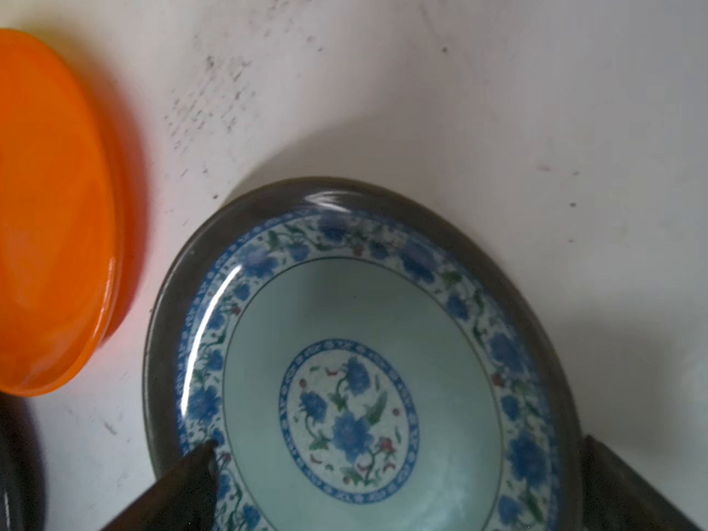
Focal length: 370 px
(1) How far ahead of the fingertips is the round glossy orange plate at pixel (18, 223), measured along the gripper's pointing direction? Reply in plain English.
Solution: About 113 mm, forward only.
(2) How far should I advance the hand so its fingertips are level with the blue-patterned plate at pixel (349, 348)? Reply in plain English.
Solution: The blue-patterned plate at pixel (349, 348): 33 mm.
(3) For the next grasp on the blue-patterned plate at pixel (349, 348), shift left or shift right? Reply in plain English.
Solution: Left, that's it.
(4) How far left or right of the fingertips is the round glossy orange plate at pixel (18, 223)? Reply in plain English.
Solution: Around 192 mm to the left.
(5) Looking through the wrist camera, do I go up or down to face the round glossy orange plate at pixel (18, 223) head-on? Reply in plain English.
Solution: I'd say up.
